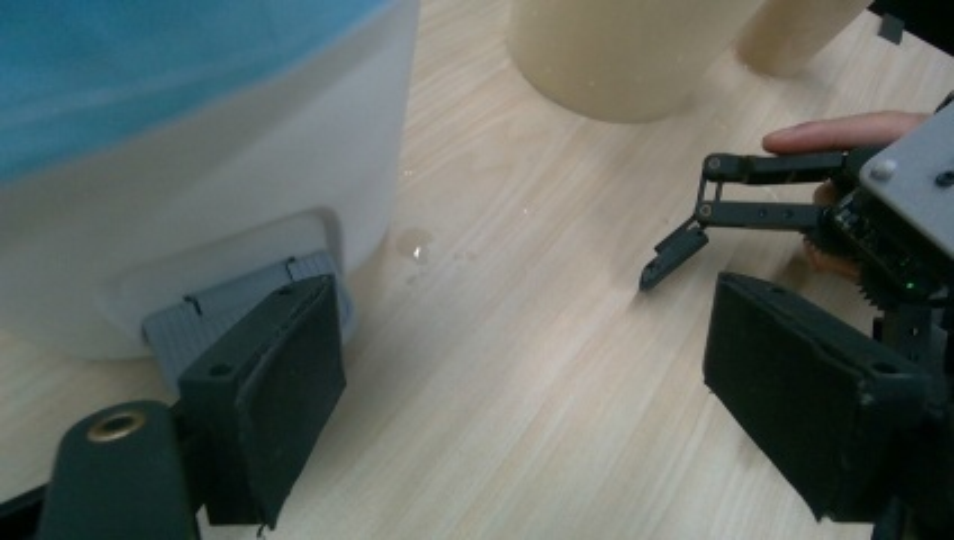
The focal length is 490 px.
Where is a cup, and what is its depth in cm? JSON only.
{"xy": [615, 57], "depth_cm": 27.3}
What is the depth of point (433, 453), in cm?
19.7
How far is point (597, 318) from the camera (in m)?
0.241
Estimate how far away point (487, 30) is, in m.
0.336
